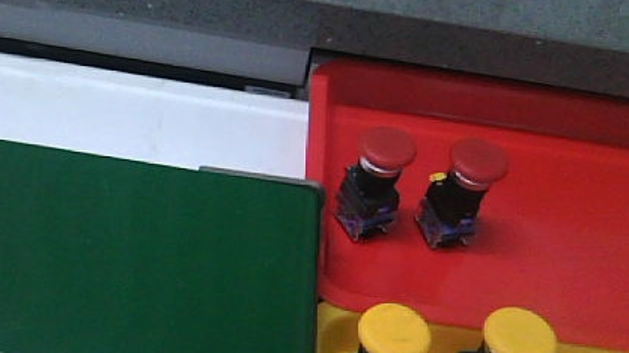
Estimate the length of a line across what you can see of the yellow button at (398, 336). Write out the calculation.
Physical span ≈ 3.6 cm
Endpoints: (358, 336), (429, 336)
Span in pixels = 429 − 358 = 71 px
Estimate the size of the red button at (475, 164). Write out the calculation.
Physical span ≈ 3.5 cm
Endpoints: (452, 164), (507, 164)
Span in pixels = 507 − 452 = 55 px
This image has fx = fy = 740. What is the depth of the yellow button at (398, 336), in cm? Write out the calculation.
Depth = focal length × physical span / span in pixels = 740 × 3.6 / 71 = 37.5 cm
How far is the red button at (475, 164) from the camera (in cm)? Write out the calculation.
Depth = focal length × physical span / span in pixels = 740 × 3.5 / 55 = 47.1 cm
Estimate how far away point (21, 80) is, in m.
0.60
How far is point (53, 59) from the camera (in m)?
0.62
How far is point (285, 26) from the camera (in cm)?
55.8
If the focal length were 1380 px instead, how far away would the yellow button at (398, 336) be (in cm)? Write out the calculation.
Depth = focal length × physical span / span in pixels = 1380 × 3.6 / 71 = 70.0 cm
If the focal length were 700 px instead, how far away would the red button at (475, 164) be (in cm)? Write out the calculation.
Depth = focal length × physical span / span in pixels = 700 × 3.5 / 55 = 44.5 cm
